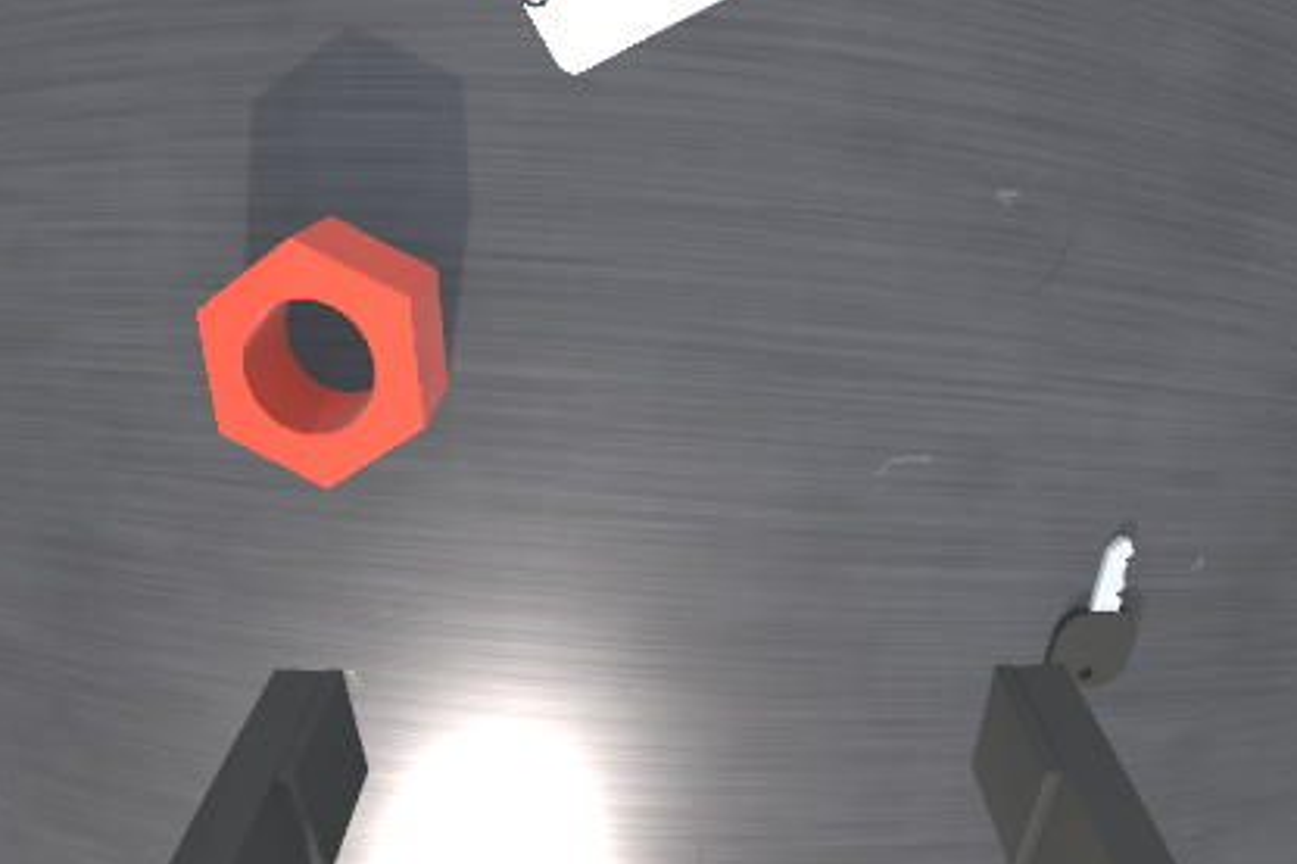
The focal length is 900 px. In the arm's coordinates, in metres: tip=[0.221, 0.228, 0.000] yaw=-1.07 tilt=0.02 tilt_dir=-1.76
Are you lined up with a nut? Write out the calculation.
Nut: at (285, 391)
Going straight down, the gripper lands at: (662, 503)
Gap right in the picture ≈ -0.069 m
Gap up in the picture ≈ 0.029 m
Picture right, in the arm's axes = (cos(yaw), sin(yaw)) = (cos(-1.07), sin(-1.07)) = (0.480, -0.877)
Picture up, in the arm's axes = (-sin(yaw), cos(yaw)) = (0.877, 0.480)
Move = gap right * picture right + gap up * picture up = -0.069 * (0.480, -0.877) + 0.029 * (0.877, 0.480) = (-0.008, 0.074) m
New position = tip + move = (0.221, 0.228) + (-0.008, 0.074) = (0.213, 0.302) m
Distance to move = sqrt((-0.008)^2 + 0.074^2) = 0.074 m
Lined up (within 0.02 m)? 0.074 >= 0.02, so no
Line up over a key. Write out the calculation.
Key: at (1099, 628)
Going straight down, the gripper lands at: (662, 503)
Gap right in the picture ≈ 0.100 m
Gap up in the picture ≈ -0.034 m
Picture right, in the arm's axes = (cos(yaw), sin(yaw)) = (cos(-1.07), sin(-1.07)) = (0.480, -0.877)
Picture up, in the arm's axes = (-sin(yaw), cos(yaw)) = (0.877, 0.480)
Move = gap right * picture right + gap up * picture up = 0.100 * (0.480, -0.877) + (-0.034) * (0.877, 0.480) = (0.018, -0.104) m
New position = tip + move = (0.221, 0.228) + (0.018, -0.104) = (0.239, 0.124) m
Distance to move = sqrt(0.018^2 + (-0.104)^2) = 0.106 m
Lined up to begin with (within 0.02 m)? 0.106 >= 0.02, so no
